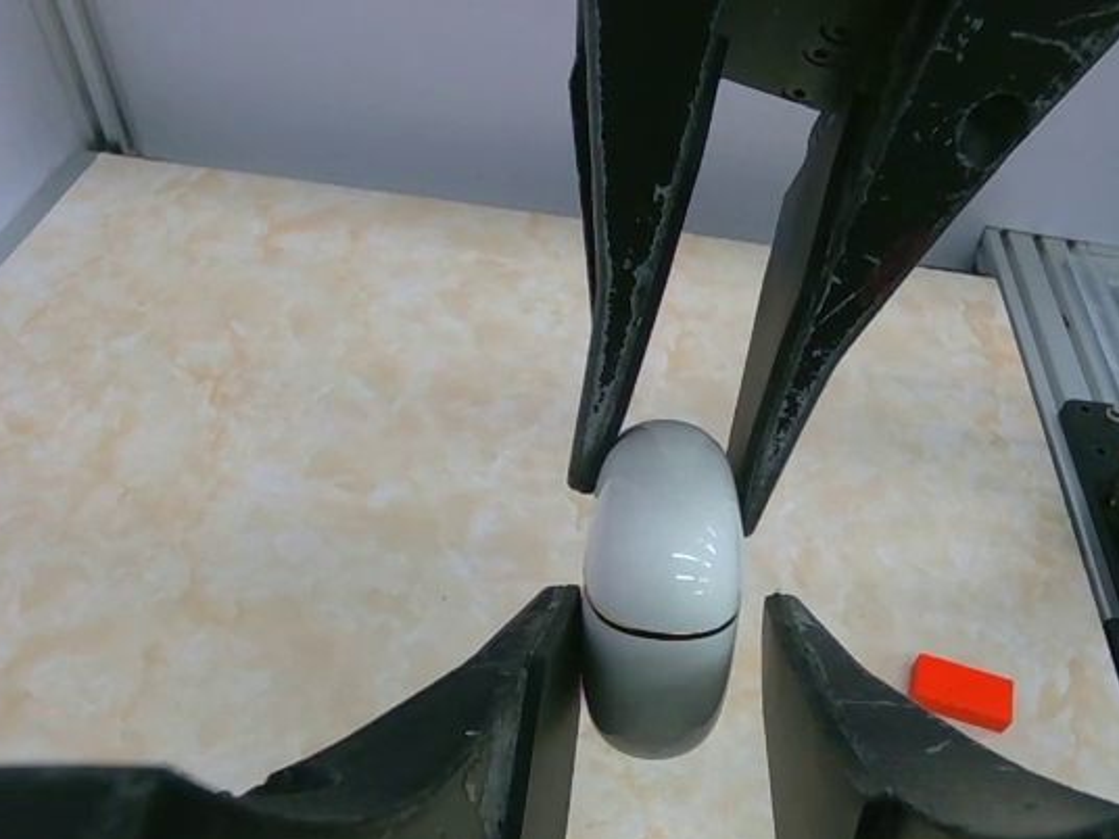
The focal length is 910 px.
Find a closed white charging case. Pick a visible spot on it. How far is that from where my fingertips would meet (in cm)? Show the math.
Where the fingertips would meet: pixel (666, 618), depth ≈ 14.9 cm
Closed white charging case: pixel (664, 585), depth ≈ 12.1 cm
Forward = object depth − fingertip depth = 12.1 − 14.9 = -2.8 cm
Right of the fingertips ≈ 0.0 cm
Down from the fingertips ≈ -0.8 cm
Straight-line distance = √(forward² + right² + down²) = √((-2.8)² + 0.0² + (-0.8)²) = 2.9 cm
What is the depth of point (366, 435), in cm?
53.4
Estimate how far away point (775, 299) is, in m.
0.148
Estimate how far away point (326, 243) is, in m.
0.646
